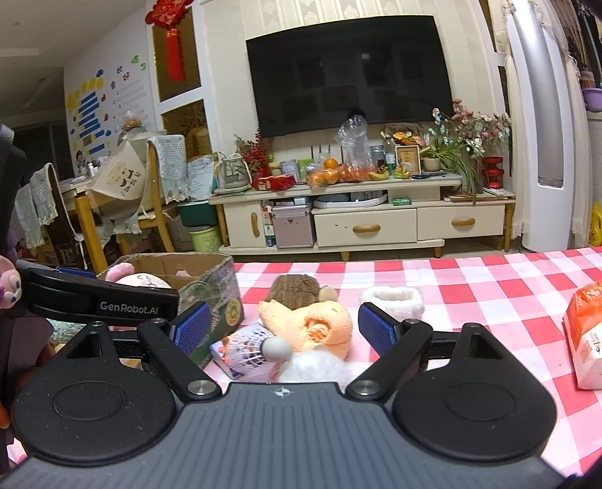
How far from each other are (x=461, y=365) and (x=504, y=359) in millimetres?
17

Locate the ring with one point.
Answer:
[393, 301]

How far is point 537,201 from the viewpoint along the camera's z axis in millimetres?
1021

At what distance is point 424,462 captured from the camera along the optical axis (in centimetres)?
3.9

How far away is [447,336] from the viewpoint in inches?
3.57

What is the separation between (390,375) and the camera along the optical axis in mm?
68

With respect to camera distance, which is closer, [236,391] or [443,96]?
[236,391]

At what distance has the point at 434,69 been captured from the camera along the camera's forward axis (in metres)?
1.145

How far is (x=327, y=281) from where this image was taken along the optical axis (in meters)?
0.519

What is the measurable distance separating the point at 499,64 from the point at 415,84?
2.033ft

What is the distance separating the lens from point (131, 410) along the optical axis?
0.155 ft

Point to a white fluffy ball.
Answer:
(312, 367)

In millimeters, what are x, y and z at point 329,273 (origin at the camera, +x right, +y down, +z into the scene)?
(52, 30, 544)

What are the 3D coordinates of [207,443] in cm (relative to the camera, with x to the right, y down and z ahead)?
(-1.8, 3.5, 4.3)

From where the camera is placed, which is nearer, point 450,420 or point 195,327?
point 450,420

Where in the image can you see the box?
(211,286)

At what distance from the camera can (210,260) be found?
37.0 centimetres

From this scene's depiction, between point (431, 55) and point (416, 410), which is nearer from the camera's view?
point (416, 410)

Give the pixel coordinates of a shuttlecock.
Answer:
(252, 346)

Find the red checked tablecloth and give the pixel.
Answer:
[489,286]

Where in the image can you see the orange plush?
(312, 327)

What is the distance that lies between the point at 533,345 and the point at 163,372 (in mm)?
388

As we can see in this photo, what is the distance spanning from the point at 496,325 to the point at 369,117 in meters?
1.311
